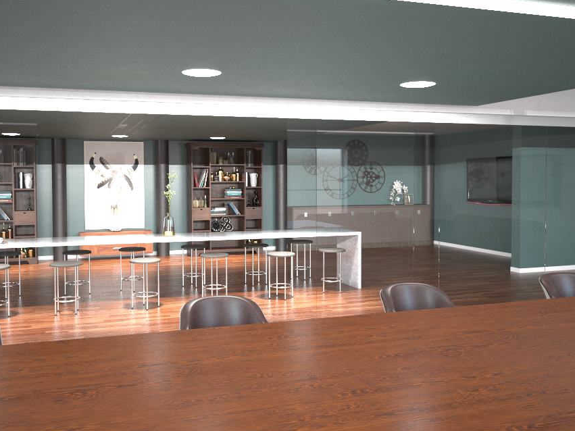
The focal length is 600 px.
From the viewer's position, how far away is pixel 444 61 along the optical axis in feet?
11.4

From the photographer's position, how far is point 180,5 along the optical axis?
7.53 feet

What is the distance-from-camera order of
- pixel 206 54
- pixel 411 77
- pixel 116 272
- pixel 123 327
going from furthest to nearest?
pixel 116 272 > pixel 123 327 > pixel 411 77 > pixel 206 54

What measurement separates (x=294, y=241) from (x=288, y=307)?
577mm

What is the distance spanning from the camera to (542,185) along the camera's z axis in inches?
243

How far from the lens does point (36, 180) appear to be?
4492mm

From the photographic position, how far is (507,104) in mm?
5857

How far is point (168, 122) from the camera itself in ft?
23.5

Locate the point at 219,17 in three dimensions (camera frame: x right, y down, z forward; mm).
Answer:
(-285, -829, 2476)

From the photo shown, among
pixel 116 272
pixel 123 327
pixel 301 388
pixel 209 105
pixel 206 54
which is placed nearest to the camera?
pixel 301 388

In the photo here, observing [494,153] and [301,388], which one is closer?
[301,388]

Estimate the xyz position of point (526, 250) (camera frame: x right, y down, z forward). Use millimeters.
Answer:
(2414, 356, 6151)

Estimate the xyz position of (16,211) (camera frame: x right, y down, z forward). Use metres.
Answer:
(-2.04, -0.03, 4.46)

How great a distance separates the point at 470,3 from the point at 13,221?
3.62 metres

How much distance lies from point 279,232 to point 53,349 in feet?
16.6

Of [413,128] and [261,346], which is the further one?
[413,128]

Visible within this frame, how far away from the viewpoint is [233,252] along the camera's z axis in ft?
35.8

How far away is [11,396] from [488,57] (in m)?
2.91

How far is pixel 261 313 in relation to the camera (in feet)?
9.76

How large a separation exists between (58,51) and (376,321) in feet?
7.00

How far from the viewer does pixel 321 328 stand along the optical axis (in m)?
2.62

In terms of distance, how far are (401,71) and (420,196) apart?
2.09 metres

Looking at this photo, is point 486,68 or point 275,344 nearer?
point 275,344
